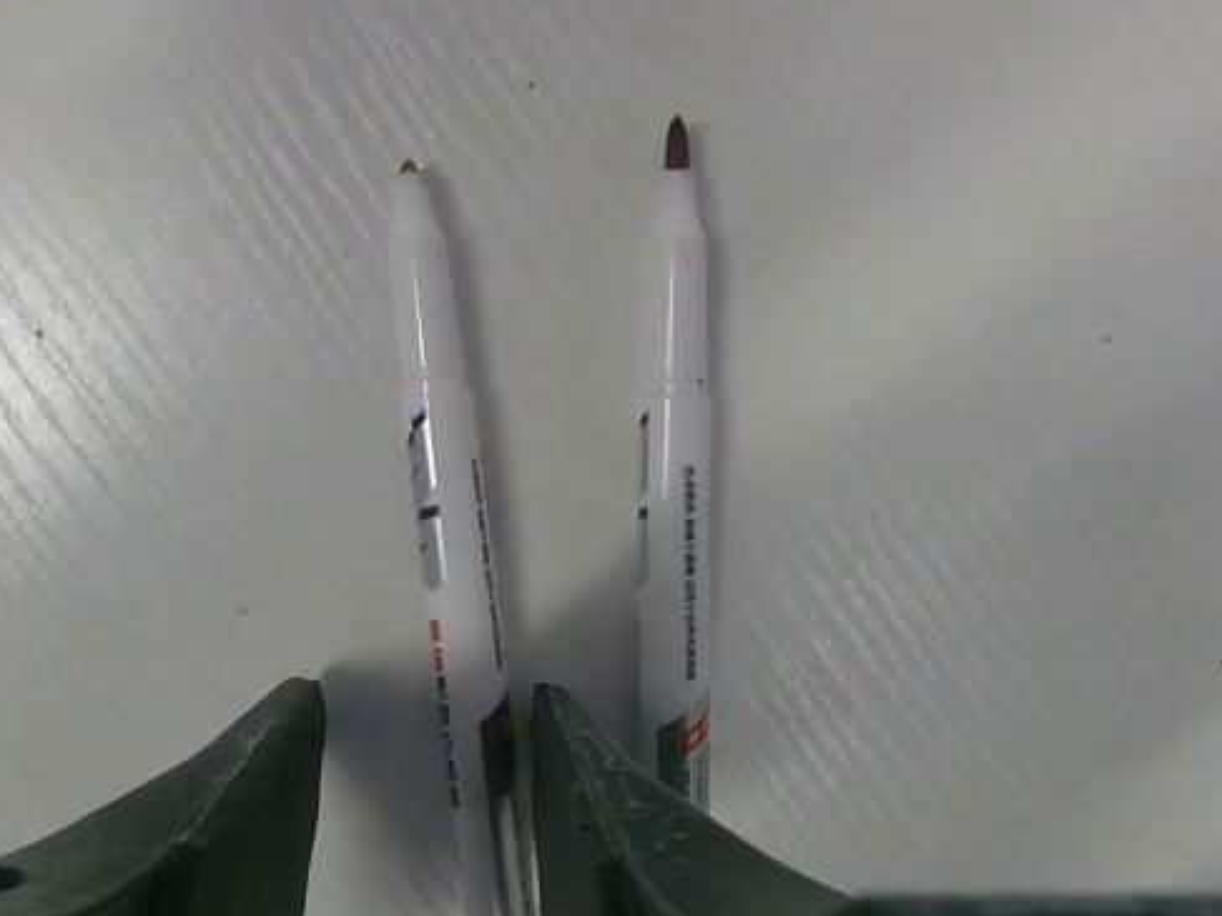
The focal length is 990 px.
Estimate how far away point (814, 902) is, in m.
0.069
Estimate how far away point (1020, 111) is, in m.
0.128
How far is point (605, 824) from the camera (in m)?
0.090
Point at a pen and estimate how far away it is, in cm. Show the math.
Location: (437, 410)
Edges: (427, 600), (494, 591)
Apparent size = sqrt((494 - 427)^2 + (600 - 591)^2) = 68 px
Real size: about 1.0 cm
Depth = focal length * real size / apparent size = 990 * 1.0 / 68 = 14.6 cm
